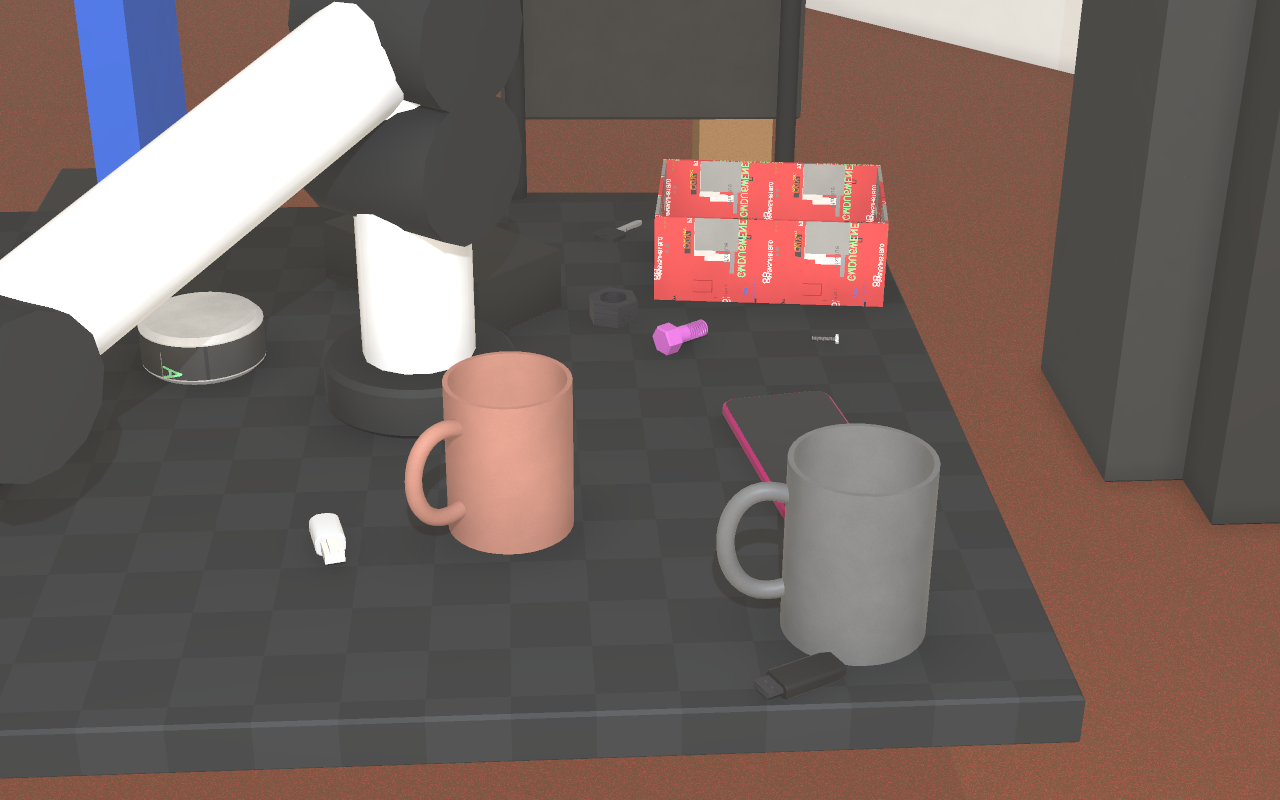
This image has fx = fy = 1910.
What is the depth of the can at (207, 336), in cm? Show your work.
Physical size ≈ 8.3 cm
Opposite edges: (140, 344), (264, 331)
Apparent size = sqrt((264 - 140)^2 + (344 - 331)^2) = 125 px
Depth = focal length * physical size / apparent size = 1910 * 8.3 / 125 = 126.8 cm
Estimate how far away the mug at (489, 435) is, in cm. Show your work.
Physical size ≈ 11.8 cm
Opposite edges: (489, 353), (489, 552)
Apparent size = 552 - 353 = 199 px
Depth = focal length * physical size / apparent size = 1910 * 11.8 / 199 = 113.3 cm
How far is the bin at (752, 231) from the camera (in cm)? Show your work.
Physical size ≈ 16.9 cm
Opposite edges: (655, 228), (887, 236)
Apparent size = sqrt((887 - 655)^2 + (236 - 228)^2) = 232 px
Depth = focal length * physical size / apparent size = 1910 * 16.9 / 232 = 139.1 cm
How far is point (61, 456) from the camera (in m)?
1.045
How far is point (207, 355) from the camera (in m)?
1.287
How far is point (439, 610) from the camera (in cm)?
105.6
